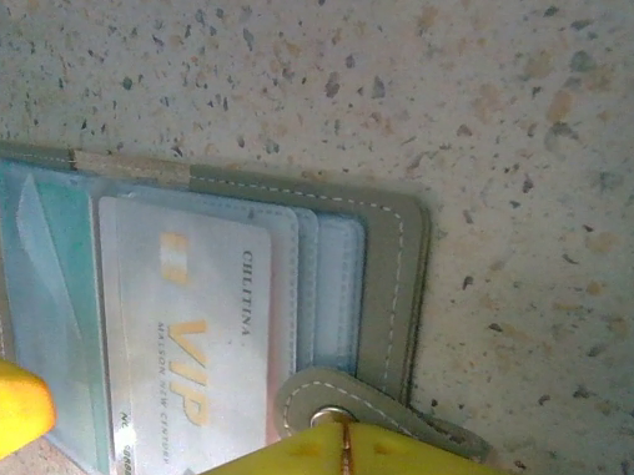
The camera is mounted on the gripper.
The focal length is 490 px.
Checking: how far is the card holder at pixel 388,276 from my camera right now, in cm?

around 9.0 centimetres

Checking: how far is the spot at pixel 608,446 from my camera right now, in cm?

around 7.3 centimetres

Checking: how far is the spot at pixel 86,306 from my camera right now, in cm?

around 13.5 centimetres

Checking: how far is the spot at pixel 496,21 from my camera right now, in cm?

around 7.6 centimetres

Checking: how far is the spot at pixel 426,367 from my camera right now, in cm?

around 8.9 centimetres

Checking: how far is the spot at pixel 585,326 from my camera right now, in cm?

around 7.3 centimetres

